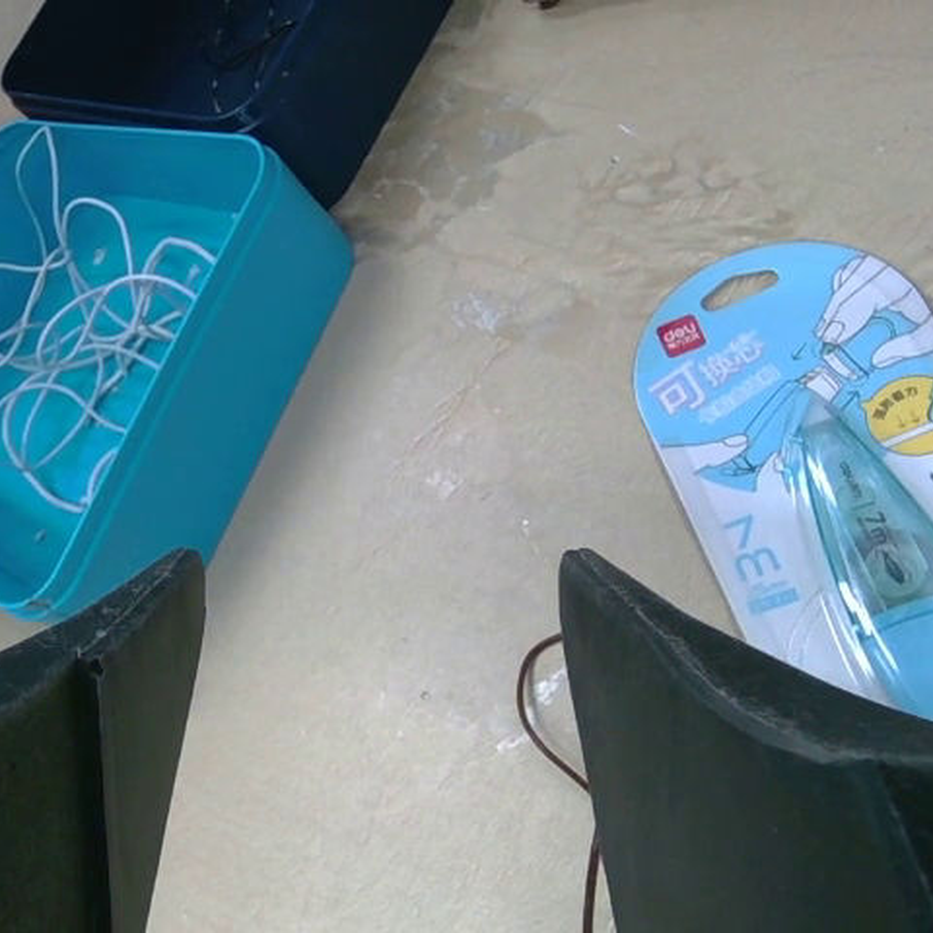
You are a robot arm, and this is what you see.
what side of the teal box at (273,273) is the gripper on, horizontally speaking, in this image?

Right.

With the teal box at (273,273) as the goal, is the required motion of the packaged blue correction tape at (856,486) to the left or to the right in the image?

Left.

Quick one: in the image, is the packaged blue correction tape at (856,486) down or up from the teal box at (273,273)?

Down.

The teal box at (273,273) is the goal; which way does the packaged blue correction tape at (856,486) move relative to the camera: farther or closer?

Farther.

